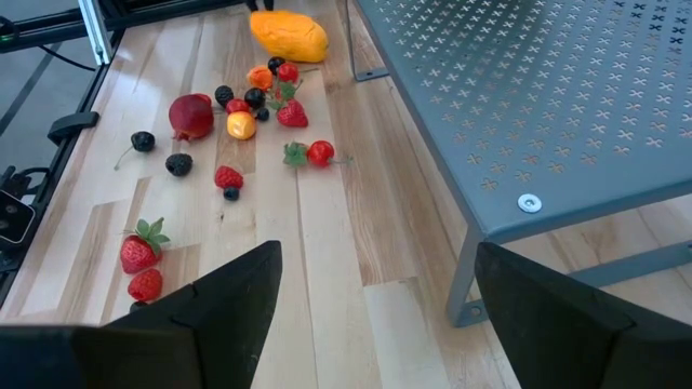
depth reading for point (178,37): 561mm
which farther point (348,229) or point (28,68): point (28,68)
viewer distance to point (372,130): 381mm
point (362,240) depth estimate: 303mm
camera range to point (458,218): 304mm
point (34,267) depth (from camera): 327mm
